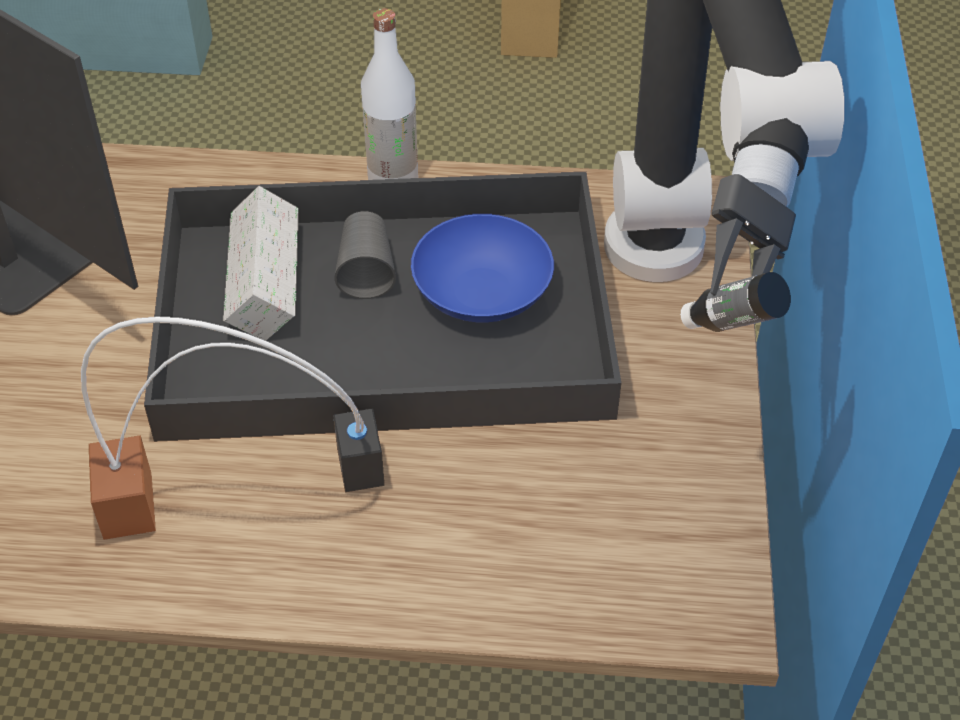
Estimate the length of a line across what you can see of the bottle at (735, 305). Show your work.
Physical size ≈ 4.9 cm
Edges: (730, 282), (741, 326)
Size in the image = √((741 - 730)² + (326 - 282)²) = 45 px
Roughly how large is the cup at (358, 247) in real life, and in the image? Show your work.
Physical size ≈ 12.0 cm
Edges: (352, 214), (369, 298)
Size in the image = √((369 - 352)² + (298 - 214)²) = 86 px
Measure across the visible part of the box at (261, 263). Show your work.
Physical size ≈ 9.3 cm
Edges: (228, 261), (295, 265)
Size in the image = √((295 - 228)² + (265 - 261)²) = 67 px
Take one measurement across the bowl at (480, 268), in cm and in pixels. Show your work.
Physical size ≈ 19.7 cm
Edges: (411, 268), (553, 268)
Size in the image = 553 - 411 = 142 px
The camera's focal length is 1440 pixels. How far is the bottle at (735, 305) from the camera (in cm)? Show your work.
Depth = focal length × physical size / size in the image = 1440 × 4.9 / 45 = 156.8 cm
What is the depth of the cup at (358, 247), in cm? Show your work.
Depth = focal length × physical size / size in the image = 1440 × 12.0 / 86 = 200.9 cm
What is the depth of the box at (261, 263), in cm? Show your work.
Depth = focal length × physical size / size in the image = 1440 × 9.3 / 67 = 199.9 cm
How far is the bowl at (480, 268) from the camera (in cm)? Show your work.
Depth = focal length × physical size / size in the image = 1440 × 19.7 / 142 = 199.8 cm
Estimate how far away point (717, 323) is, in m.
1.592
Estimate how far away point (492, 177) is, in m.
2.072
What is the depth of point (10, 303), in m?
1.995
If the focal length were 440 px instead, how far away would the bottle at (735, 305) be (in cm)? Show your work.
Depth = focal length × physical size / size in the image = 440 × 4.9 / 45 = 47.9 cm
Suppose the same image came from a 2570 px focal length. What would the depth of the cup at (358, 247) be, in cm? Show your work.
Depth = focal length × physical size / size in the image = 2570 × 12.0 / 86 = 358.6 cm
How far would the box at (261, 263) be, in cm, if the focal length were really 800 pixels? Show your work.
Depth = focal length × physical size / size in the image = 800 × 9.3 / 67 = 111.0 cm
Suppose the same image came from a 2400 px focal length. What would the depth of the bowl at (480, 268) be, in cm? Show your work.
Depth = focal length × physical size / size in the image = 2400 × 19.7 / 142 = 333.0 cm
